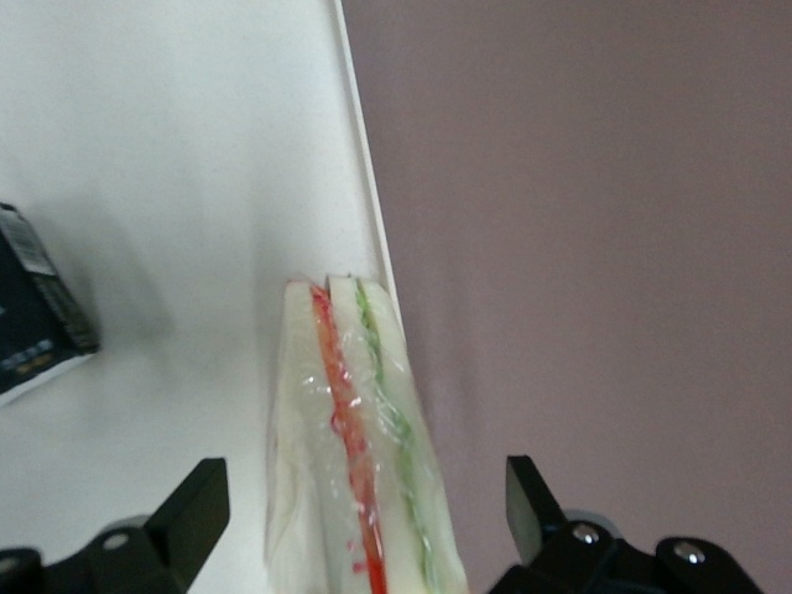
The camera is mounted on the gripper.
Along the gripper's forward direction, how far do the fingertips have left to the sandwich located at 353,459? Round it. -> 4 centimeters
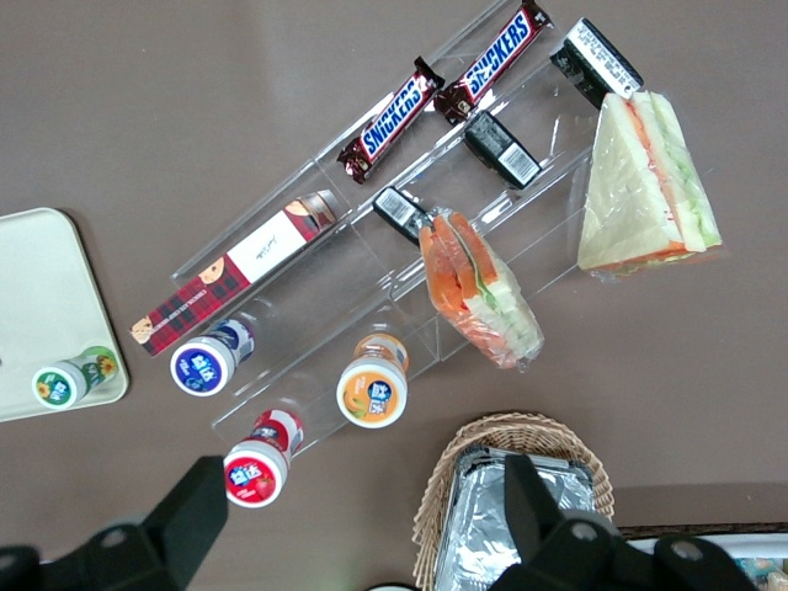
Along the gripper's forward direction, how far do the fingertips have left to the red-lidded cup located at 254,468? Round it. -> 22 centimeters
